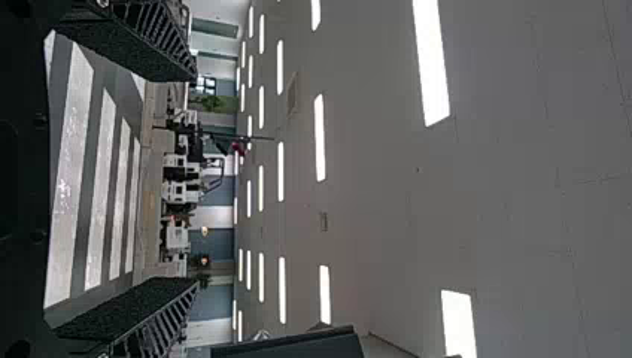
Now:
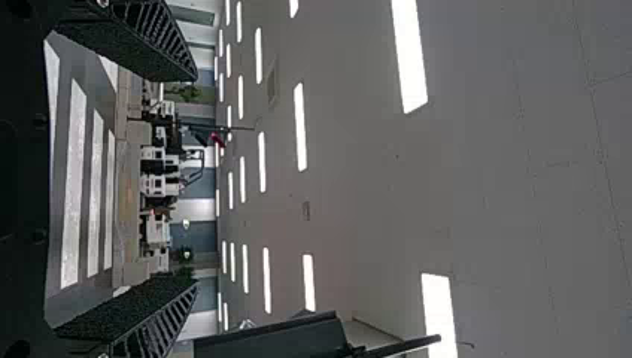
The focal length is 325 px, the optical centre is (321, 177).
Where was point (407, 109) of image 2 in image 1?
[429, 122]
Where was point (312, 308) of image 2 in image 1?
[327, 320]
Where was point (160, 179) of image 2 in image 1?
[181, 186]
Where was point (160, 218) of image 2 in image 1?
[179, 224]
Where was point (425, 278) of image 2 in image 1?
[445, 295]
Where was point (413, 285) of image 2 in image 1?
[433, 303]
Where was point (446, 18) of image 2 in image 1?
[470, 32]
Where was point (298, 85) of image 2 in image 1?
[319, 97]
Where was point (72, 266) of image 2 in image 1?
[95, 269]
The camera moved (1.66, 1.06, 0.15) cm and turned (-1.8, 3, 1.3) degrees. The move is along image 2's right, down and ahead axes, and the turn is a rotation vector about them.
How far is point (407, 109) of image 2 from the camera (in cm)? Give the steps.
Match in image 1: (429, 122)
Lens distortion: small
With the camera's turn undone = (429, 122) rotated by (1.8, -3, -1.3) degrees = (410, 110)
Parallax in x = 410 − 407 = 3 px, too small to triangulate
Depth by eye ≈ 243.9 cm
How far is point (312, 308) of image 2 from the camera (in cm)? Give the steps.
Match in image 1: (327, 320)
Lens distortion: small
With the camera's turn undone = (327, 320) rotated by (1.8, -3, -1.3) degrees = (313, 308)
Parallax in x = 313 − 312 = 1 px, too small to triangulate
Depth by eye ≈ 424.7 cm
